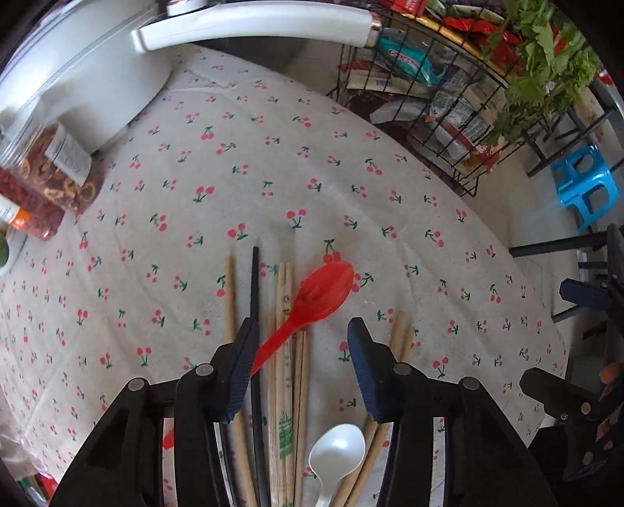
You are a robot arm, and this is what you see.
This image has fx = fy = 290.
What is the direct line distance between the red plastic spoon located at (316, 300) and the surface at (248, 422)? [mm] No need to be exact. Reply in plain English.
Answer: About 96 millimetres.
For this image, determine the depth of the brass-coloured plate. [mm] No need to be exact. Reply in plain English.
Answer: I can't spot any brass-coloured plate.
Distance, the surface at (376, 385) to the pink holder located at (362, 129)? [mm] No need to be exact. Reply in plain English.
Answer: I can't answer that: there isn't a pink holder in the photo.
